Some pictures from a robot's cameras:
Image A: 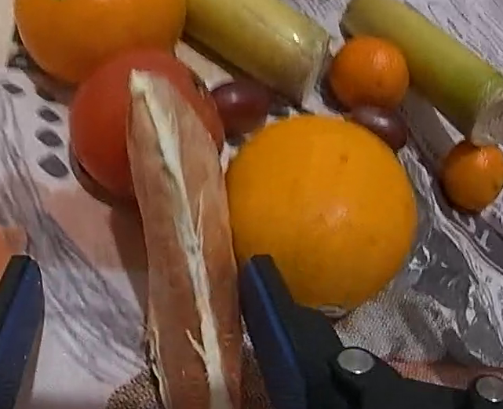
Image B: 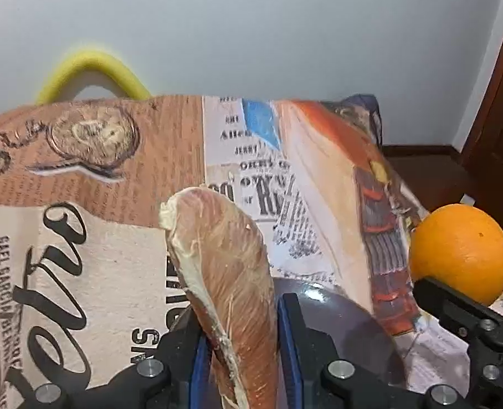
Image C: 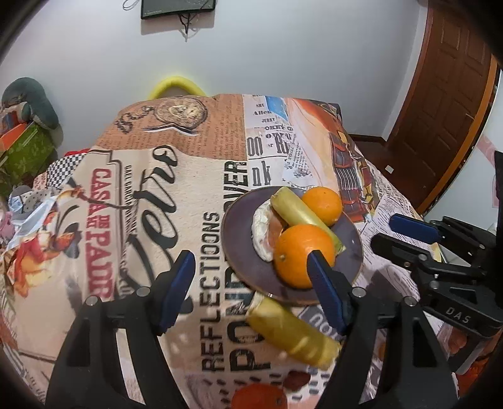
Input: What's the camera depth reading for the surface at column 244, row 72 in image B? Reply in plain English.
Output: It's roughly 1.236 m from the lens.
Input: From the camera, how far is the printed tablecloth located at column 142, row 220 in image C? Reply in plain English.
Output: Around 0.217 m.
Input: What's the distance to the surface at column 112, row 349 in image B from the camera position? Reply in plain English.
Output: It's 0.237 m away.
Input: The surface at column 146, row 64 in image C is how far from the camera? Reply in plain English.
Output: It's roughly 0.763 m from the lens.
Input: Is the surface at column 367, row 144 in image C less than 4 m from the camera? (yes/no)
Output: yes
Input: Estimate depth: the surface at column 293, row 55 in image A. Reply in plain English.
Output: Roughly 0.188 m.
